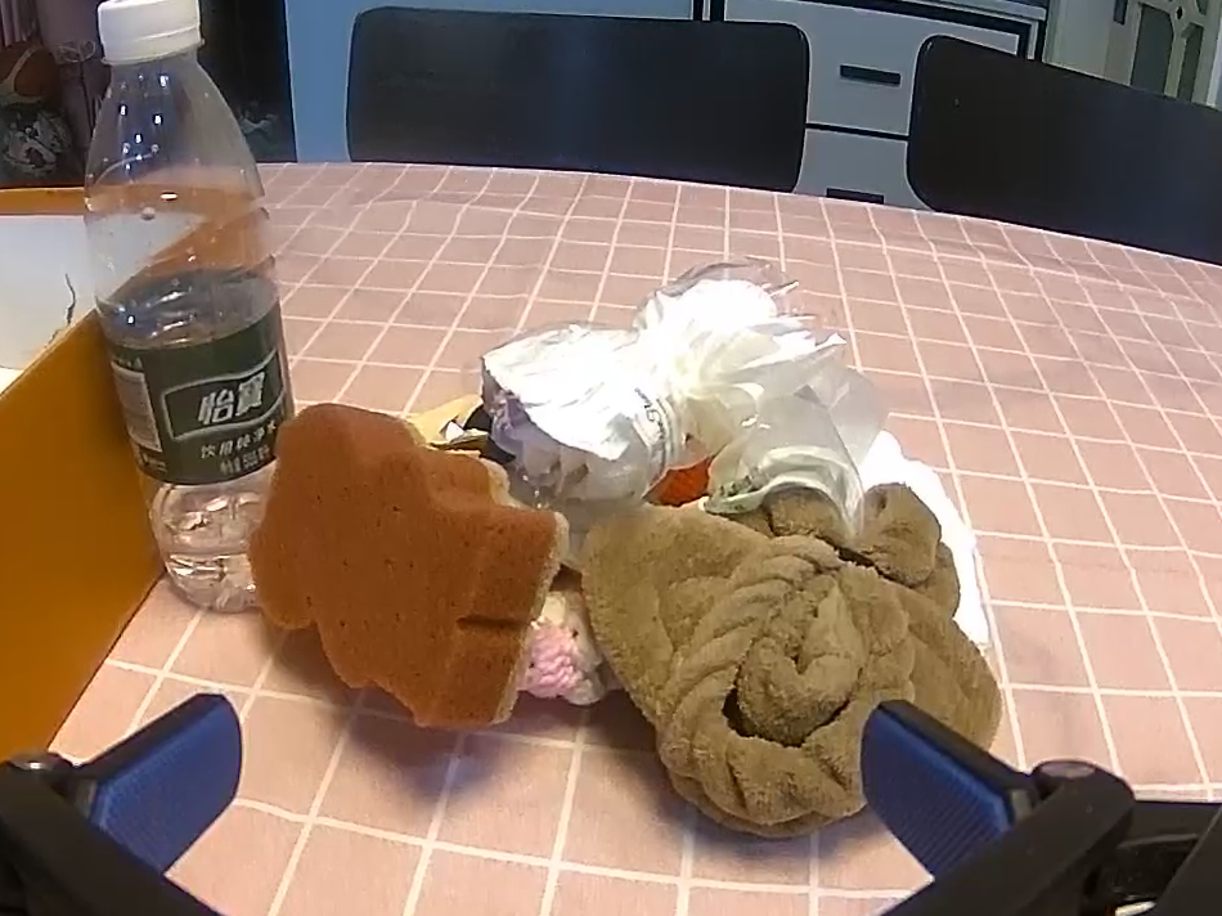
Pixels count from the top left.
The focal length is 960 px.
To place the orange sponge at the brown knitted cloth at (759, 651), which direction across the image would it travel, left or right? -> Right.
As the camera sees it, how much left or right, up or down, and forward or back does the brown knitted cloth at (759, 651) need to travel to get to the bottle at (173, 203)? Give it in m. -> 0.18 m left, then 0.13 m up, then 0.01 m back.
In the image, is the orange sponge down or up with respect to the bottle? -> Down.
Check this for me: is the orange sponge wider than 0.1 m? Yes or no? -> No.
